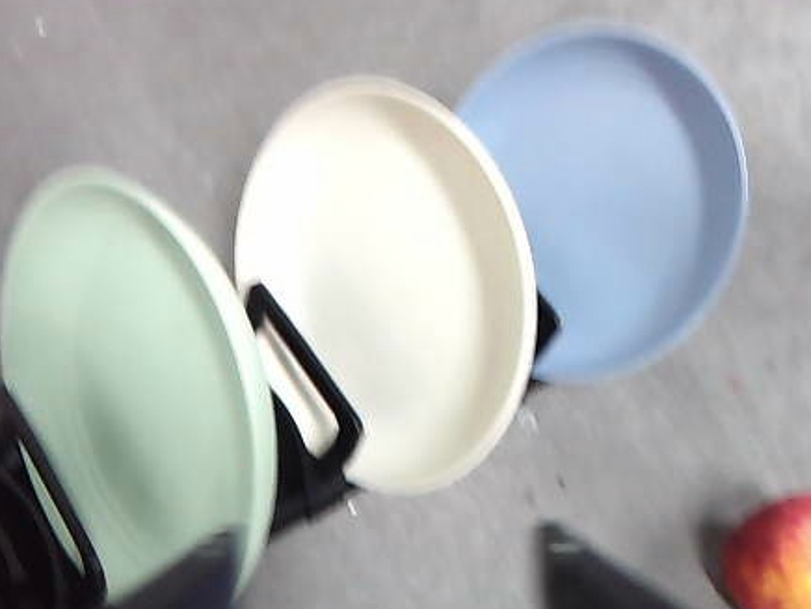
Query: how should the end effector move to reach the apple, relative to itself
Result: Should be 21.5 cm to the right, 17.4 cm down and 27.1 cm forward.
Query: left or right to line up w/ the green plate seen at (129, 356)?
Result: Left, as far as I can tell.
Query: How far must the end effector move forward until its tips are level with the green plate?
Result: 26.1 cm along the approach axis.
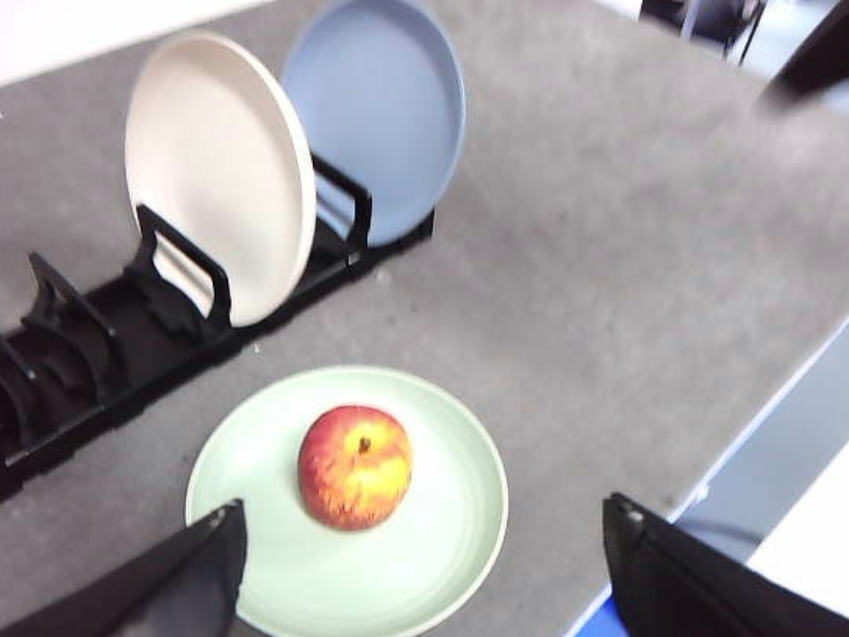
Query: how should the end effector move to reach the green plate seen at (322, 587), relative to itself
Result: Should be 6.2 cm to the left, 19.9 cm down and 24.3 cm forward.
Query: left or right to line up w/ the apple?
Result: Left, as far as I can tell.
Query: How far must the end effector move forward until its tips are level with the apple?
Result: 25.7 cm along the approach axis.
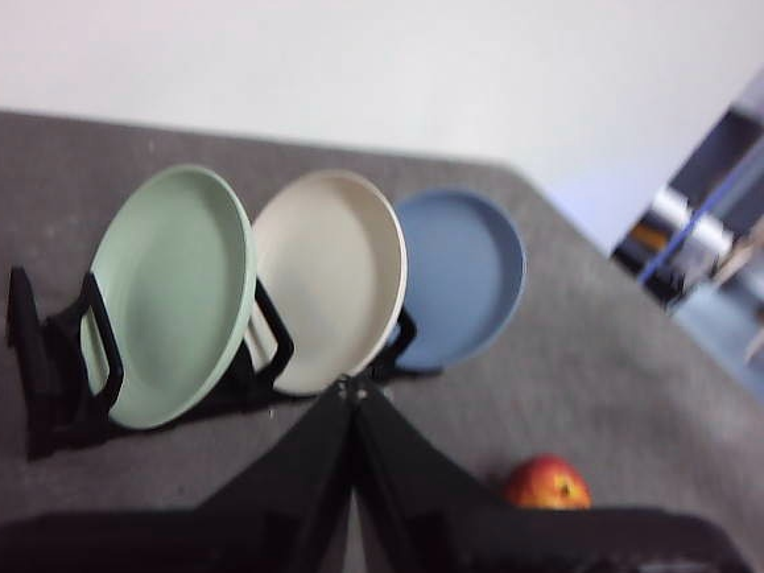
Query: how should the end effector move to reach the apple, relative to itself
Result: Should be 16.1 cm to the right, 27.2 cm down and 29.8 cm forward.
Query: left or right to line up w/ the green plate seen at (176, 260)?
Result: Left, as far as I can tell.
Query: How far must the end effector move forward until its tips are level with the green plate?
Result: 33.7 cm along the approach axis.
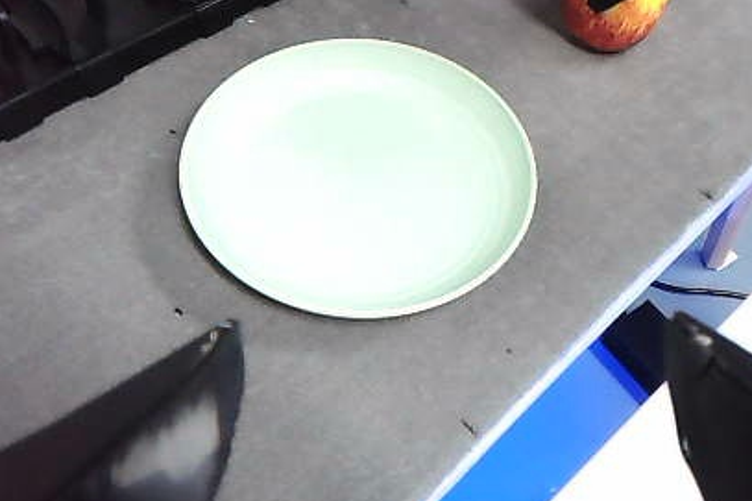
Query: left or right to line up w/ the plate seen at (357, 174)?
Result: Left, as far as I can tell.
Query: How far must the end effector move forward until its tips are level with the plate seen at (357, 174)?
Result: 35.0 cm along the approach axis.
